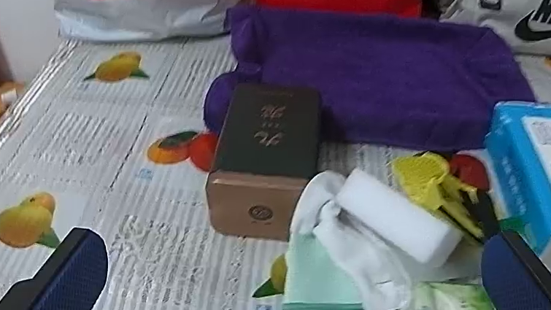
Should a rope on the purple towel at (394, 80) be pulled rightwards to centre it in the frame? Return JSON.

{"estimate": "no"}

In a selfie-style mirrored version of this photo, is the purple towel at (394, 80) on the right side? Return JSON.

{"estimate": "no"}

